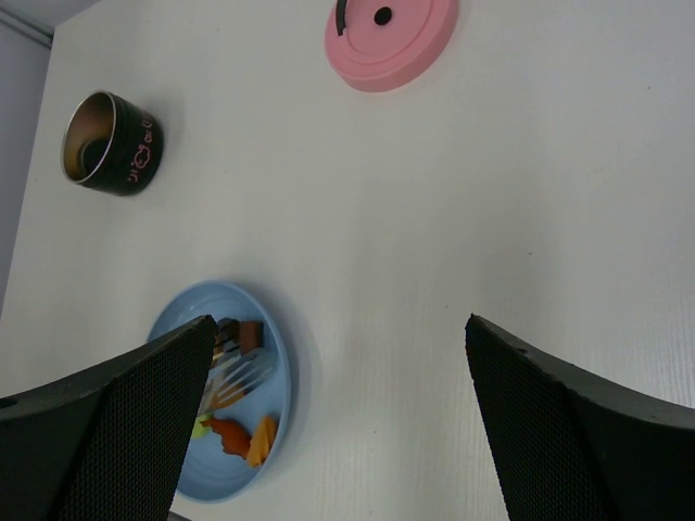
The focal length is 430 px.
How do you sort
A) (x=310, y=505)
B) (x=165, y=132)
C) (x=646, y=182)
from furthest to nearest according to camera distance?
(x=165, y=132), (x=310, y=505), (x=646, y=182)

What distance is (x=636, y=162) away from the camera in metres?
0.269

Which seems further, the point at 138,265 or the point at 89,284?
the point at 89,284

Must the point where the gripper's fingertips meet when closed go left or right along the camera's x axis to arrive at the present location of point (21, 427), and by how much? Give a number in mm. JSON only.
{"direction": "left", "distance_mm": 49}

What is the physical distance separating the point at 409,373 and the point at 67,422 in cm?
27.0

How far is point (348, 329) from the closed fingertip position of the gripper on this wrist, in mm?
210

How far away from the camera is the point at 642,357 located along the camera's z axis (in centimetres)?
25.1

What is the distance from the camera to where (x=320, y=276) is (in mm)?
379

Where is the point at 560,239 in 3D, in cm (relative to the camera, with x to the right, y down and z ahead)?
(14.3, -1.7, 28.4)

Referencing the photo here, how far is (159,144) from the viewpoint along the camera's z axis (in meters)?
0.532

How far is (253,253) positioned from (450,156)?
210mm

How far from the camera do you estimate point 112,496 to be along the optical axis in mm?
91

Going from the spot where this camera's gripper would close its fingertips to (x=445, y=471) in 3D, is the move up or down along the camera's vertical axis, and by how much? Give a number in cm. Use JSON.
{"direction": "down", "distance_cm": 12.6}

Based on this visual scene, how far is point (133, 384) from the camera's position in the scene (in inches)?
3.90

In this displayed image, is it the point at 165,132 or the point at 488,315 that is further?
the point at 165,132

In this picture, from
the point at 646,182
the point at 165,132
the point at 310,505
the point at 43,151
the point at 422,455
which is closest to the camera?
the point at 646,182

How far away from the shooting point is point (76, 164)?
0.540 meters

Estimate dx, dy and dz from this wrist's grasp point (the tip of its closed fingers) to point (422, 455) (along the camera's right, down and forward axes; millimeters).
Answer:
(58, 119, 158)

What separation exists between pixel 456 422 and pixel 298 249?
202 mm

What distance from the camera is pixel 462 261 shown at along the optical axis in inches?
12.45

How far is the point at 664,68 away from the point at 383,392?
291 mm

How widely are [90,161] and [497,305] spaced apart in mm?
532

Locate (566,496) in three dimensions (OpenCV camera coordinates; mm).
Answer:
(39, 42, 75)

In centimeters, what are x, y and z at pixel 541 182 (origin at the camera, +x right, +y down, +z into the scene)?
(13.6, -5.7, 29.7)

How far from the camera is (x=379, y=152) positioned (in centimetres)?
36.9

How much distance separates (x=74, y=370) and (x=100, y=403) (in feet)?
1.888

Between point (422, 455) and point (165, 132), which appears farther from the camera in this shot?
point (165, 132)
